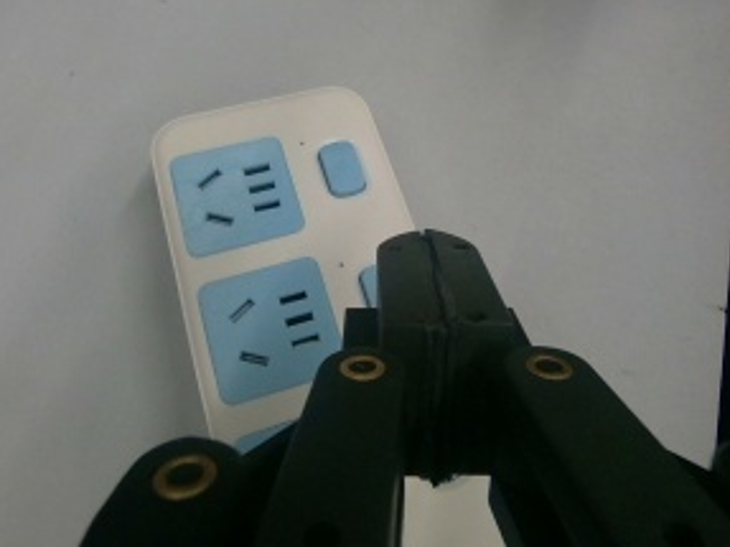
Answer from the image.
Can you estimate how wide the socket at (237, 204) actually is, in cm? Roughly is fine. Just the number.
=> 3
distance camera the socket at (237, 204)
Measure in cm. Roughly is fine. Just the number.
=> 16
